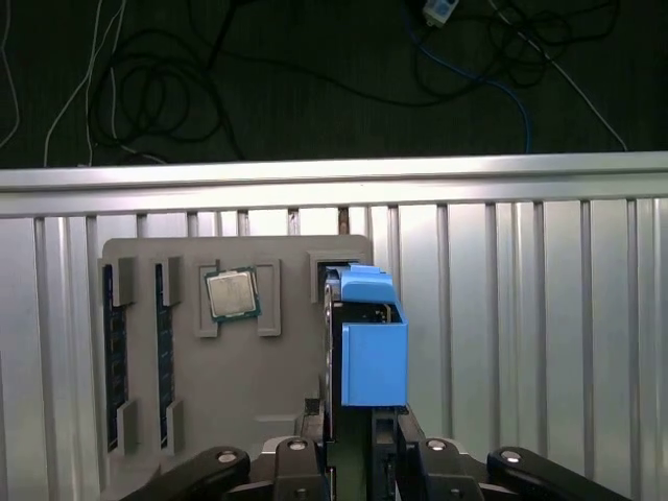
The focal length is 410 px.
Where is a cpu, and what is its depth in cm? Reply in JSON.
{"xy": [231, 293], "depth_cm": 30.8}
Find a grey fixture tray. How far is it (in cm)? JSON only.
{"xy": [257, 406], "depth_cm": 32.3}
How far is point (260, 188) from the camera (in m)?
0.328
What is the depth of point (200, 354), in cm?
32.0
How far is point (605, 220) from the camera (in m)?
0.340
